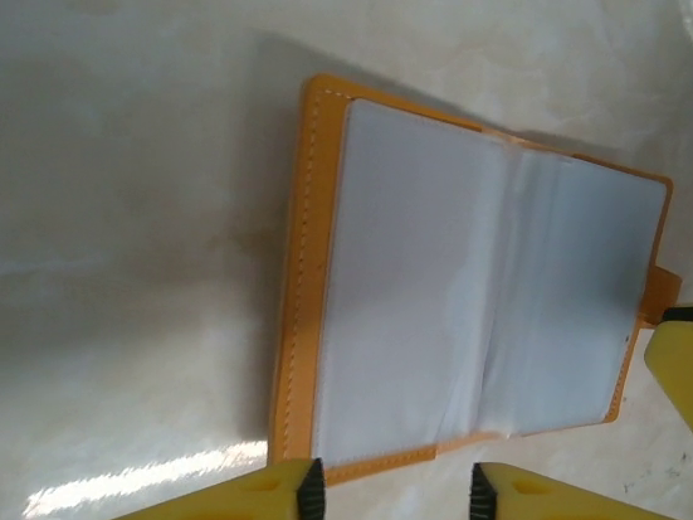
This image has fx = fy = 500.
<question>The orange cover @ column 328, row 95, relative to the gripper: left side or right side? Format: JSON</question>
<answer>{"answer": "left"}</answer>
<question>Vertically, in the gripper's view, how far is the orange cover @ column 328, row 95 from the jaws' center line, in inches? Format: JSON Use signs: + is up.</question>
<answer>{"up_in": 2.6}</answer>
